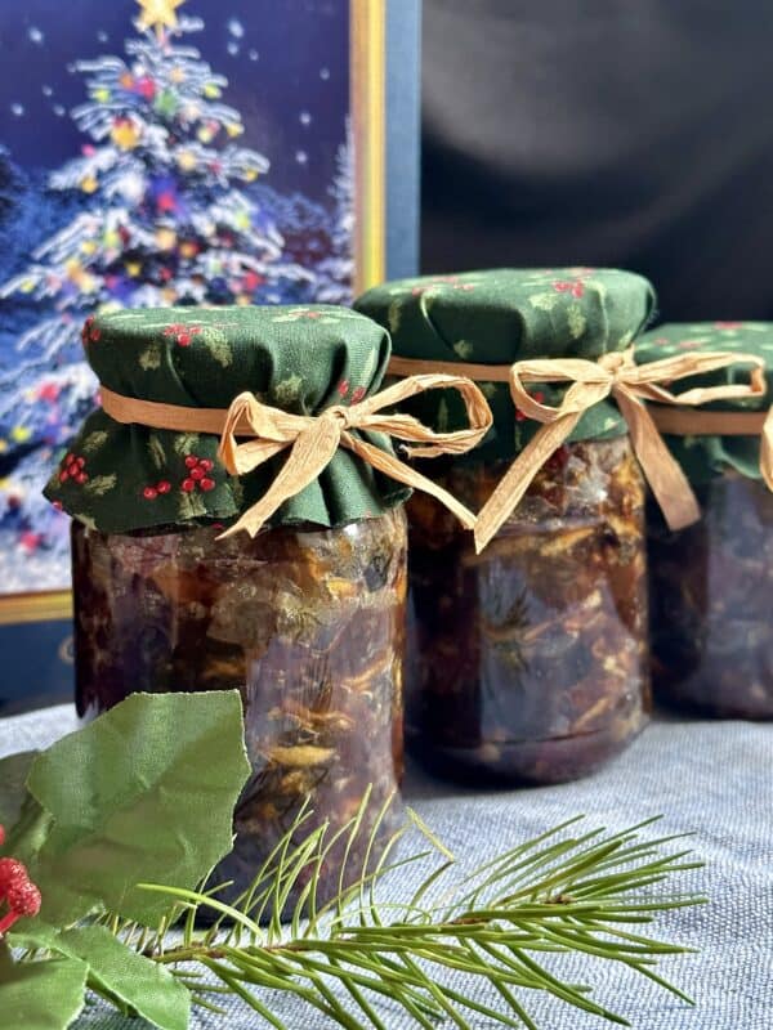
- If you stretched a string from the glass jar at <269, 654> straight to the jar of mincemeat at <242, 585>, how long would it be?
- 0.7 inches.
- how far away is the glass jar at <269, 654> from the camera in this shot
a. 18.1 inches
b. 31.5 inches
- a
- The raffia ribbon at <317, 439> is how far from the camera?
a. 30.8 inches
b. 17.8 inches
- b
